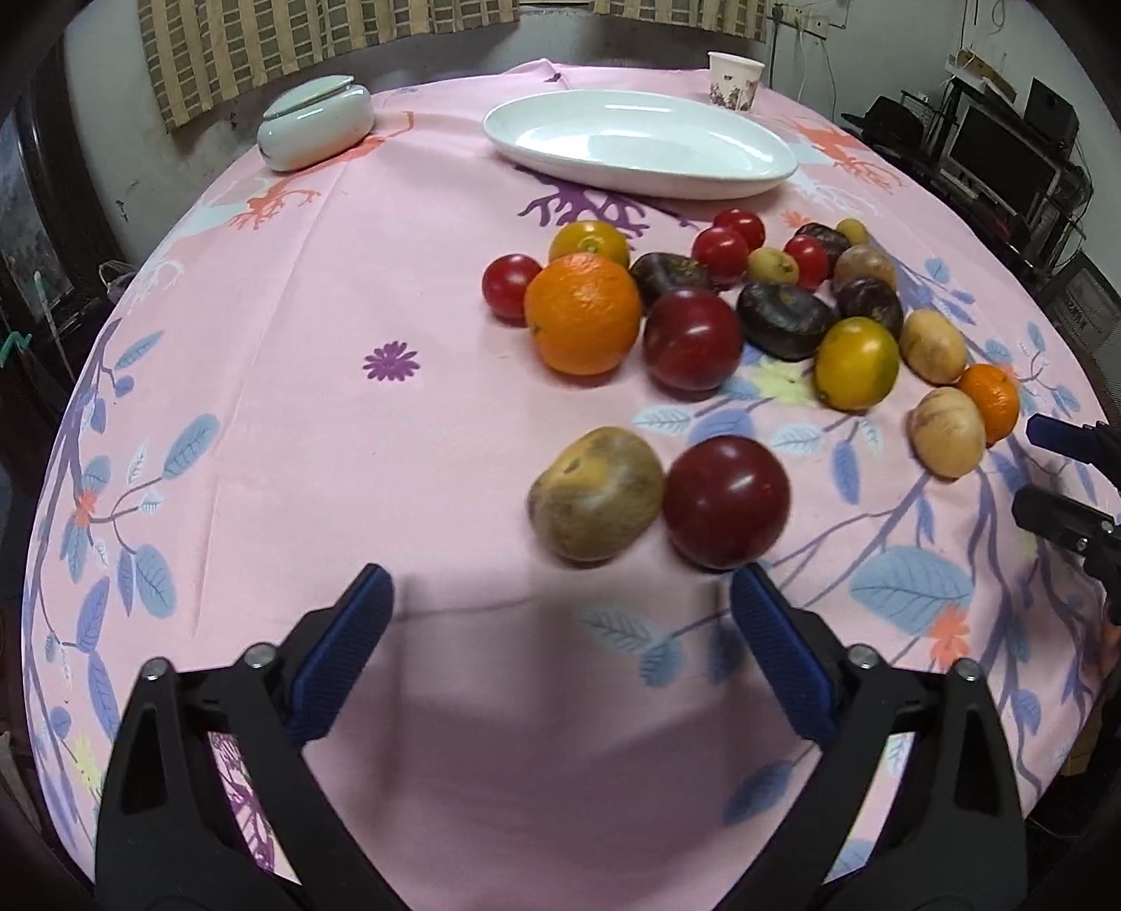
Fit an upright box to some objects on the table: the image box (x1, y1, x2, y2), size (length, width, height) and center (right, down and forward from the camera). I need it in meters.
dark red round fruit: [663, 436, 790, 571], [0.035, 0.031, 0.033], [0.046, 0.017, 0.119] m
brown potato: [528, 427, 664, 563], [0.036, 0.030, 0.030], [0.010, 0.015, 0.122] m
orange fruit: [525, 253, 642, 376], [0.039, 0.032, 0.037], [0.008, -0.047, 0.153] m
dark red round fruit: [642, 287, 743, 392], [0.035, 0.030, 0.031], [0.048, -0.038, 0.152] m

